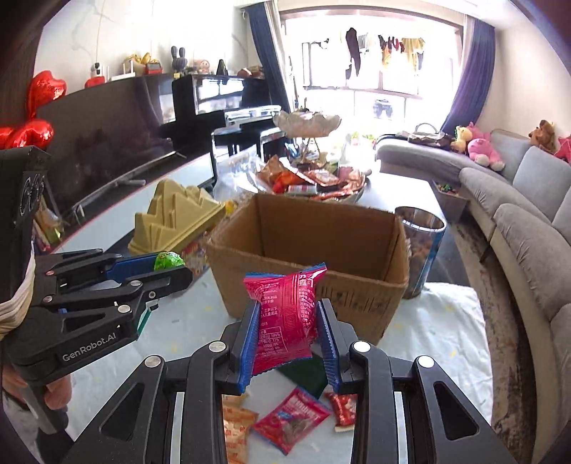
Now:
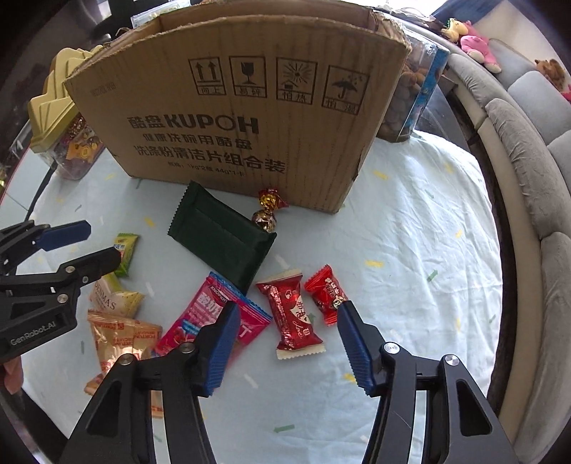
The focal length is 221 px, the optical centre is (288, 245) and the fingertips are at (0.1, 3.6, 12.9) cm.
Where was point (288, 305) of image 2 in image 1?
[343, 403]
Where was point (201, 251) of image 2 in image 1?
[289, 374]
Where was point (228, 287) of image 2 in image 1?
[308, 394]
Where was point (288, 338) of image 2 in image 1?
[342, 420]
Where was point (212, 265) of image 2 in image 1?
[297, 382]
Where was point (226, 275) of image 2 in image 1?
[306, 388]
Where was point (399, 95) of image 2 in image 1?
[414, 261]
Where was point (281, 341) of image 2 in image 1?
[338, 423]
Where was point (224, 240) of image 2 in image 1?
[307, 369]
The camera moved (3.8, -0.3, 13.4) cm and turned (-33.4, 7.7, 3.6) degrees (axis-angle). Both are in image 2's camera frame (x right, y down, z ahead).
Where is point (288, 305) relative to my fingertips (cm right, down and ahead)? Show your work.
Same point in image 1: (343, 403)
Lens distortion: too large to triangulate
Depth ≈ 14.1 cm
Right of the camera = (x − centre x) × depth / focal length = (288 − 288) × 14.1 / 221 = 0.0 cm
Down from the camera = (y − centre y) × depth / focal length = (305 − 245) × 14.1 / 221 = 3.8 cm
From the fingertips = (right, down, depth) − fingertips = (0.0, 3.8, 14.1) − (0.1, 3.6, 12.9) = (-0.1, 0.2, 1.2) cm
Is that point where the fingertips would close? maybe
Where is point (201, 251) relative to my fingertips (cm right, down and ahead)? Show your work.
Same point in image 1: (289, 374)
Lens distortion: too large to triangulate
Depth ≈ 16.0 cm
Right of the camera ≈ -6.7 cm
Down from the camera ≈ 0.5 cm
From the fingertips = (right, down, depth) − fingertips = (-6.7, 0.5, 16.0) − (0.1, 3.6, 12.9) = (-6.8, -3.1, 3.1) cm
Is that point where the fingertips would close? no
